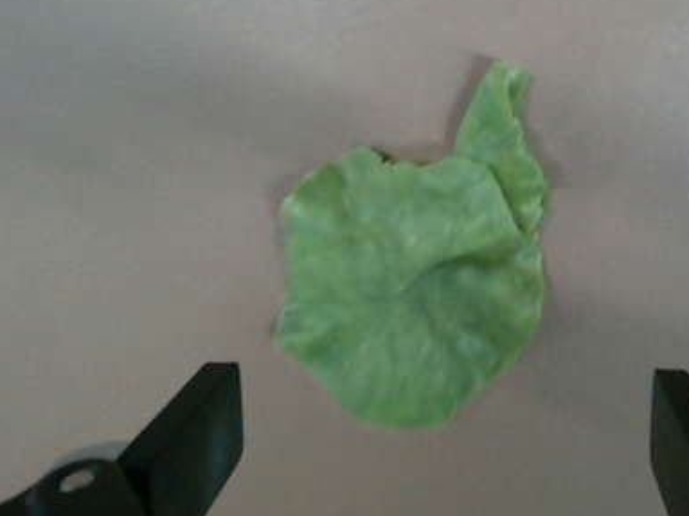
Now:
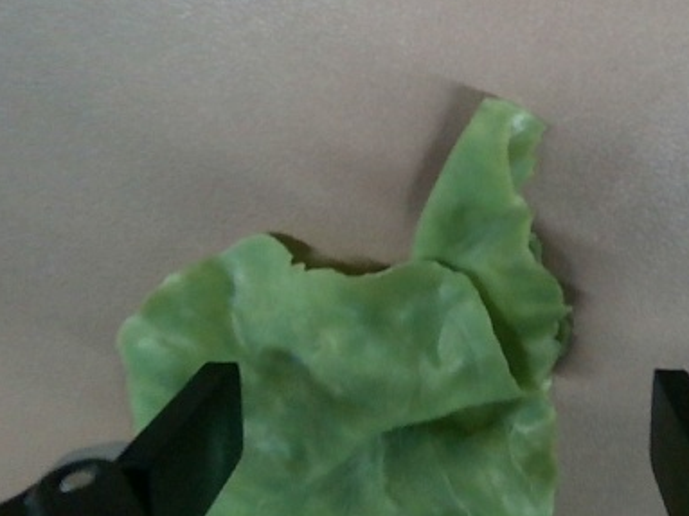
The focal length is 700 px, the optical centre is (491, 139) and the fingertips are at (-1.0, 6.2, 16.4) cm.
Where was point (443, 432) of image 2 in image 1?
[474, 264]
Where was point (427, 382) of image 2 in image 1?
[464, 230]
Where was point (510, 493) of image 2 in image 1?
[514, 300]
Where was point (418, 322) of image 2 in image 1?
[458, 194]
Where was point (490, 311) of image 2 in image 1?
[500, 185]
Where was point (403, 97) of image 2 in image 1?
[444, 62]
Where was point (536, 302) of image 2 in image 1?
[528, 180]
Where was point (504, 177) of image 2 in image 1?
[507, 107]
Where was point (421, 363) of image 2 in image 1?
[460, 219]
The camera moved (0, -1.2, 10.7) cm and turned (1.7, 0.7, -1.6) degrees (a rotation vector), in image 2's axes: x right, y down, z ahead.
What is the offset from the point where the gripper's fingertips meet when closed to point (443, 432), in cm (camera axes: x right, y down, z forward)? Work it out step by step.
Match in image 1: (474, 264)
Lens distortion: small
Corrected for the turn = (474, 264) rotated by (-1.7, -0.7, 1.6) degrees = (462, 285)
Shift in y = 285 - 432 = -147 px
Pixels from centre = 285 - 139 = 146 px
Depth = (focal length × move down - pixels from centre × move ahead) / shift = (700 × (-1.2) - 146 × 10.7) / (-147) = (-840 - 1562.2) / (-147) = -2402.2 / (-147) = 16.3 cm
Right of the camera = (x - centre x) × depth / focal length = (443 - 491) × 16.3 / 700 = -1.1 cm
Down from the camera = (y - centre y) × depth / focal length = (432 - 139) × 16.3 / 700 = 6.8 cm
From the fingertips = (right, down, depth) - fingertips = (-1.1, 6.8, 16.3) - (-1.0, 6.2, 16.4) = (-0.1, 0.6, -0.1) cm
If I closed now, would that point be between the fingertips? yes
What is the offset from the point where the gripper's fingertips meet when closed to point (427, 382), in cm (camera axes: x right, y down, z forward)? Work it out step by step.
Match in image 1: (464, 230)
Lens distortion: small
Corrected for the turn = (464, 230) rotated by (-1.7, -0.7, 1.6) degrees = (452, 250)
Shift in y = 250 - 382 = -132 px
Pixels from centre = 250 - 139 = 111 px
Depth = (focal length × move down - pixels from centre × move ahead) / shift = (700 × (-1.2) - 111 × 10.7) / (-132) = (-840 - 1187.7) / (-132) = -2027.7 / (-132) = 15.4 cm
Right of the camera = (x - centre x) × depth / focal length = (427 - 491) × 15.4 / 700 = -1.4 cm
Down from the camera = (y - centre y) × depth / focal length = (382 - 139) × 15.4 / 700 = 5.3 cm
From the fingertips = (right, down, depth) - fingertips = (-1.4, 5.3, 15.4) - (-1.0, 6.2, 16.4) = (-0.4, -0.9, -1.0) cm
If I closed now, would that point be between the fingertips? yes
